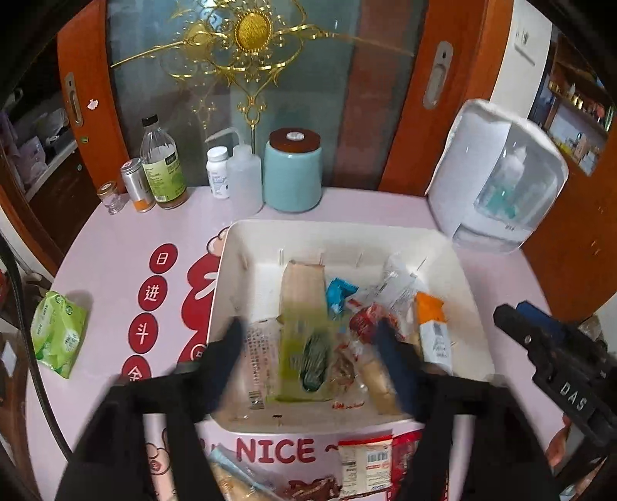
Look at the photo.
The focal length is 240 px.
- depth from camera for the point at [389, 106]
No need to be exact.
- 38 cm or so.
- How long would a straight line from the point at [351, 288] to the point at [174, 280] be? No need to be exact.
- About 27 cm, straight-line.
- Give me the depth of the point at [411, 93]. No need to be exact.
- Roughly 34 cm from the viewpoint.
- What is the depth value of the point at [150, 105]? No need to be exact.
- Approximately 33 cm.
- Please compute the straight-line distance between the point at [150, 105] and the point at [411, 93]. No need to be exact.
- Close to 53 cm.
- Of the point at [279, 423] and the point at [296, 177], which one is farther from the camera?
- The point at [296, 177] is further.
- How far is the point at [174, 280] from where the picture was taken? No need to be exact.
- 33 cm, roughly.
